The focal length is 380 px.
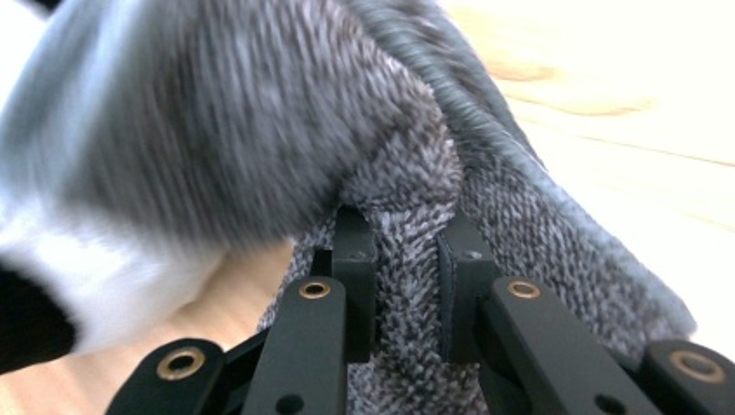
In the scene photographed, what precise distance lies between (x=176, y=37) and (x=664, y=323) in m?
0.116

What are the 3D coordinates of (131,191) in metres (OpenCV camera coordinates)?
(-0.053, -0.003, 0.083)

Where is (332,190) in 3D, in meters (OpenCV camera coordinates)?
(-0.008, -0.004, 0.088)

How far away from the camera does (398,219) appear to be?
0.264 ft

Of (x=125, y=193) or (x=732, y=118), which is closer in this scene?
(x=125, y=193)

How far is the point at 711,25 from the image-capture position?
0.422 ft

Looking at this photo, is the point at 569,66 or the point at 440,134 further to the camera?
the point at 569,66

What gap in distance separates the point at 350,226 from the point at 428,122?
0.027 metres

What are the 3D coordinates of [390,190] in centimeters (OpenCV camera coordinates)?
(0.5, -0.4, 8.1)

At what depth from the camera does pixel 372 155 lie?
8.1 cm

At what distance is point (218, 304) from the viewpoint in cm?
15.9

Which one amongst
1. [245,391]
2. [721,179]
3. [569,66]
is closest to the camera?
[245,391]

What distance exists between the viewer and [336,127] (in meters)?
0.079

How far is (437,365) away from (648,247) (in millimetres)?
81

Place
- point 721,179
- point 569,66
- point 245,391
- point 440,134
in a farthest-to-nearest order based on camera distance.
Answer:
point 569,66 → point 721,179 → point 440,134 → point 245,391

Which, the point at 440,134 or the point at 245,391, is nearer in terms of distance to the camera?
the point at 245,391

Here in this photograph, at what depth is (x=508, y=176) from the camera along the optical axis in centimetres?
9.2

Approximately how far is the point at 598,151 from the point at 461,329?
91 mm

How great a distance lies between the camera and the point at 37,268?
0.317 feet

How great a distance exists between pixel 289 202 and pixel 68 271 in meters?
0.063

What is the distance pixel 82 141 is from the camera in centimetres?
7.7

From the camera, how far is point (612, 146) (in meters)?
0.127

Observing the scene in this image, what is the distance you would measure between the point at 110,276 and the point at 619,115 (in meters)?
0.166
